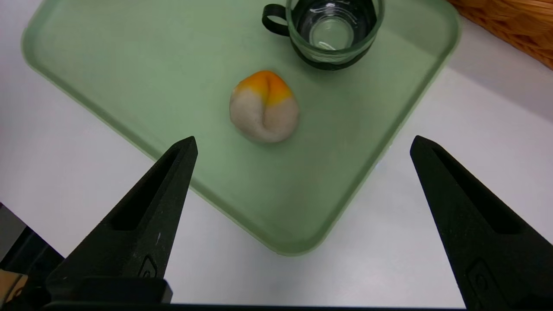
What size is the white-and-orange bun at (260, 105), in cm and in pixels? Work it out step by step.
Real span ~ 5.9 cm
Edges: (242, 81), (285, 138)
Span in pixels = sqrt((285 - 242)**2 + (138 - 81)**2) = 71 px
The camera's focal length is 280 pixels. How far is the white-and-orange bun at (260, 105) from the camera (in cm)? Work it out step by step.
Depth = focal length * real span / span in pixels = 280 * 5.9 / 71 = 23.3 cm
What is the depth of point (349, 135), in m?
0.258
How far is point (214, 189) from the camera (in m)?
0.271
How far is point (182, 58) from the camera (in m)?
0.285
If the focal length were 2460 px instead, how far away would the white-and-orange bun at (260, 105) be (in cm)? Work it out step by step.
Depth = focal length * real span / span in pixels = 2460 * 5.9 / 71 = 204.4 cm
